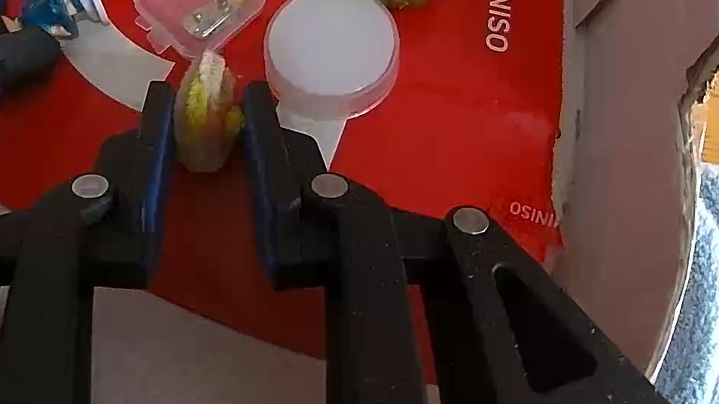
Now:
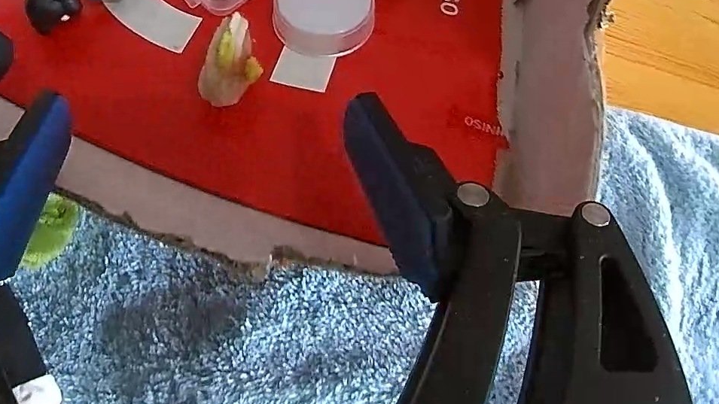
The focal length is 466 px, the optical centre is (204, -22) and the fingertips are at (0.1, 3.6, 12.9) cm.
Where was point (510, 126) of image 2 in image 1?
[563, 203]
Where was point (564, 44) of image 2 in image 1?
[649, 114]
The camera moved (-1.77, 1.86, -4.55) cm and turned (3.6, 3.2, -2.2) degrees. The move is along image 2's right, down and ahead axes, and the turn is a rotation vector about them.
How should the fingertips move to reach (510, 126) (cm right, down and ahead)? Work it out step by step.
Match in image 1: (563, 203)
Lens distortion: too large to triangulate
Depth by eye ~ 13.0 cm
Right of the camera ~ 10.6 cm
Down from the camera ~ 5.1 cm
Offset = (right, down, depth) - fingertips = (10.6, 5.1, 13.0) - (0.1, 3.6, 12.9) = (10.5, 1.5, 0.1) cm
Between the fingers? no
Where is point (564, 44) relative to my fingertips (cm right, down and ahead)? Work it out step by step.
Match in image 1: (649, 114)
Lens distortion: too large to triangulate
Depth by eye ~ 11.8 cm
Right of the camera ~ 11.8 cm
Down from the camera ~ 2.1 cm
Offset = (right, down, depth) - fingertips = (11.8, 2.1, 11.8) - (0.1, 3.6, 12.9) = (11.7, -1.5, -1.1) cm
Between the fingers? no
